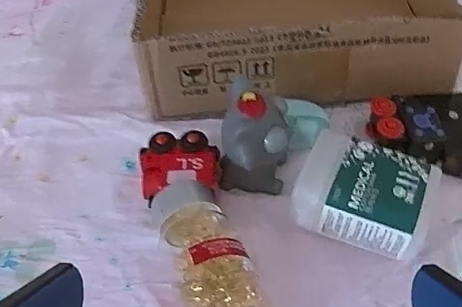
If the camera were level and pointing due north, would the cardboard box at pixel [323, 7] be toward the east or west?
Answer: east
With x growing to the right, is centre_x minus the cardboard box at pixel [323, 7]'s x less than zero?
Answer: yes
